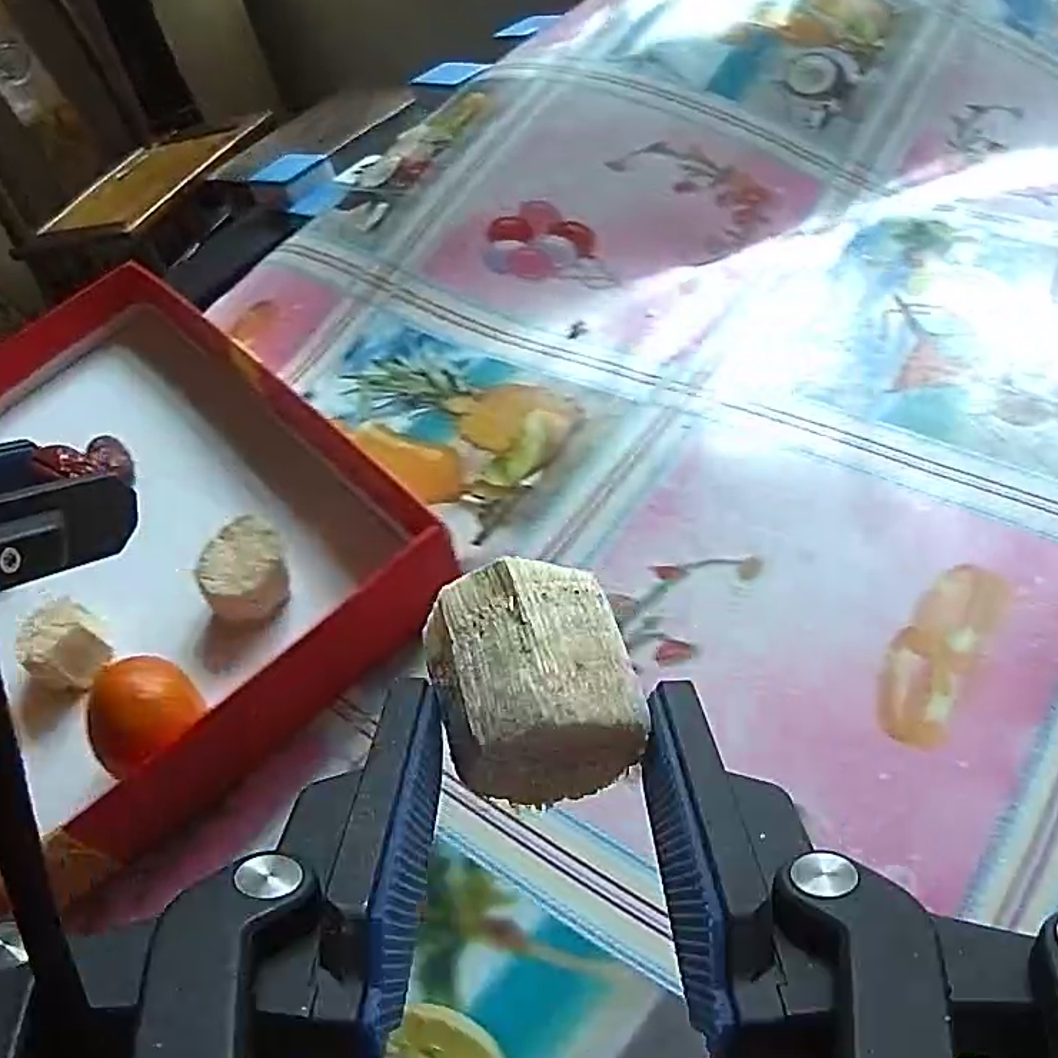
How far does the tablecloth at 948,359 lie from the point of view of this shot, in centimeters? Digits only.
26.1
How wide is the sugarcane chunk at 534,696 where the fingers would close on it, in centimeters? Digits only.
2.6
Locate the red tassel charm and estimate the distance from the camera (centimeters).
Red tassel charm not found
